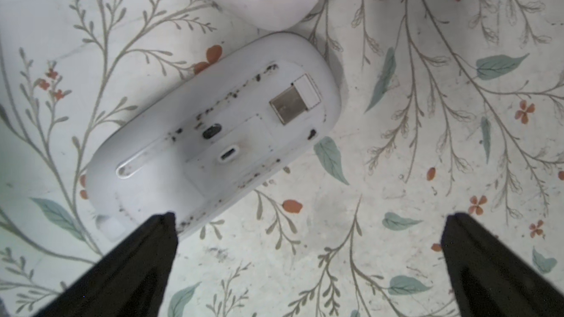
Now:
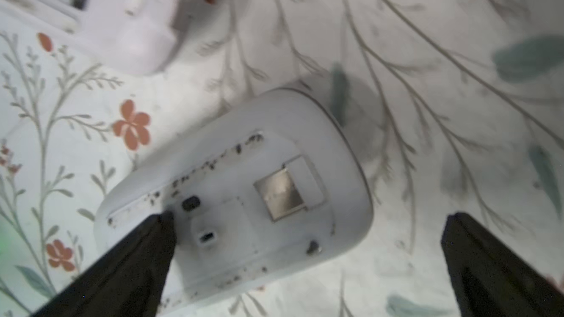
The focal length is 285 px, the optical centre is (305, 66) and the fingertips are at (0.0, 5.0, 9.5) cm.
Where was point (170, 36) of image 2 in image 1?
[312, 7]
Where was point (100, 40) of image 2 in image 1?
out of view
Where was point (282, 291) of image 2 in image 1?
[313, 212]
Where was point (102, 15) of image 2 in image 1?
out of view
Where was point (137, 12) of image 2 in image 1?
out of view
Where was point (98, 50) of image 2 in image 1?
[252, 2]
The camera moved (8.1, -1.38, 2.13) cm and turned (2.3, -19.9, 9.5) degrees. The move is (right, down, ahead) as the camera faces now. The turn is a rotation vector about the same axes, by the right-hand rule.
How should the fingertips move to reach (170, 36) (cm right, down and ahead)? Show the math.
Same point in image 1: (312, 7)
Lens distortion: small
Without the rotation = (312, 7) rotated by (-2.3, 19.9, -9.5) degrees = (405, 6)
Disparity in x = 405 - 170 = 235 px
Pixels from centre = 405 - 305 = 100 px
Depth = (focal length * move right - pixels from centre * move ahead) / disparity = (285 * 8.1 - 100 * 2.13) / 235 = (2308.5 - 213) / 235 = 2095.5 / 235 = 8.9 cm
Right of the camera = (x - centre x) * depth / focal length = (170 - 305) * 8.9 / 285 = -4.2 cm
Down from the camera = (y - centre y) * depth / focal length = (36 - 66) * 8.9 / 285 = -0.9 cm
Offset = (right, down, depth) - fingertips = (-4.2, -0.9, 8.9) - (0.0, 5.0, 9.5) = (-4.2, -5.9, -0.6) cm
Between the fingers? no
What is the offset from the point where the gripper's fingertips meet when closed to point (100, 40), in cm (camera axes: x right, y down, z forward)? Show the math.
Same point in image 1: out of view, so can't triangulate
Depth by eye ~ 8.9 cm
Right of the camera = (x - centre x) * depth / focal length = (100 - 305) * 8.9 / 285 = -6.4 cm
Down from the camera = (y - centre y) * depth / focal length = (40 - 66) * 8.9 / 285 = -0.8 cm
Offset = (right, down, depth) - fingertips = (-6.4, -0.8, 8.9) - (0.0, 5.0, 9.5) = (-6.4, -5.8, -0.6) cm
Between the fingers? no
